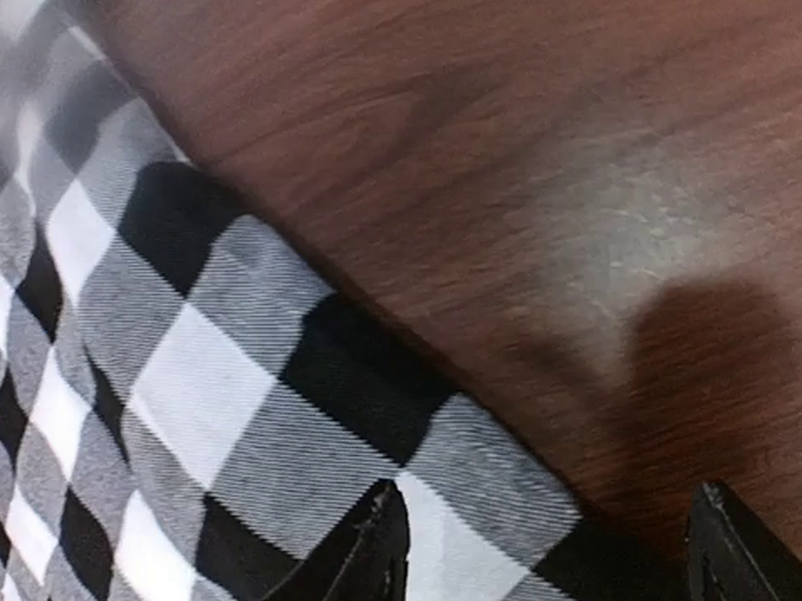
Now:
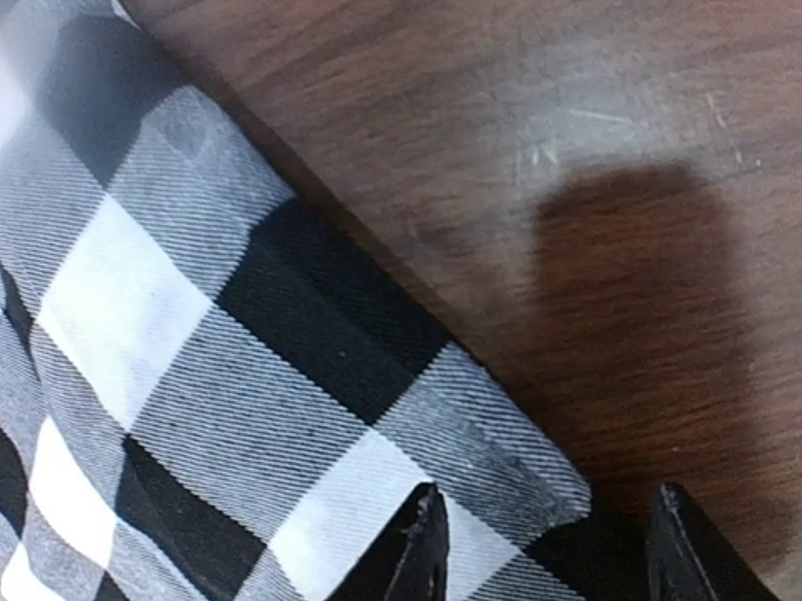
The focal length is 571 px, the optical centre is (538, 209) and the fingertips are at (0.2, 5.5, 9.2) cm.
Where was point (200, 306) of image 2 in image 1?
[266, 383]
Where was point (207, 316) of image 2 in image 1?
[272, 391]
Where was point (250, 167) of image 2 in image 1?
[299, 273]
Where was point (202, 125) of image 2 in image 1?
[260, 244]
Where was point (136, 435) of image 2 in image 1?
[214, 493]
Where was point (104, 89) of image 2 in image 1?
[177, 220]
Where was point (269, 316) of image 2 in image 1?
[321, 386]
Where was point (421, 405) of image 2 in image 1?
[441, 445]
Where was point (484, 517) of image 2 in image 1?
[494, 542]
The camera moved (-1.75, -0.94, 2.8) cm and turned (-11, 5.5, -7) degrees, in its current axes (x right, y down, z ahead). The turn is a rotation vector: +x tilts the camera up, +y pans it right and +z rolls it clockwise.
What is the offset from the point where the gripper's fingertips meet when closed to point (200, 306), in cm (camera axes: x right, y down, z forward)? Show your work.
Match in image 1: (266, 383)
Lens distortion: too large to triangulate
Estimated depth ≈ 9.9 cm
Right of the camera ≈ -6.8 cm
Down from the camera ≈ 1.9 cm
Offset = (right, down, depth) - fingertips = (-6.8, 1.9, 9.9) - (0.2, 5.5, 9.2) = (-7.0, -3.6, 0.7) cm
Between the fingers? no
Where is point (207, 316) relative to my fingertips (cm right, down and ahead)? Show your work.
Match in image 1: (272, 391)
Lens distortion: too large to triangulate
Estimated depth ≈ 9.9 cm
Right of the camera ≈ -6.6 cm
Down from the camera ≈ 2.1 cm
Offset = (right, down, depth) - fingertips = (-6.6, 2.1, 9.9) - (0.2, 5.5, 9.2) = (-6.8, -3.4, 0.7) cm
Between the fingers? no
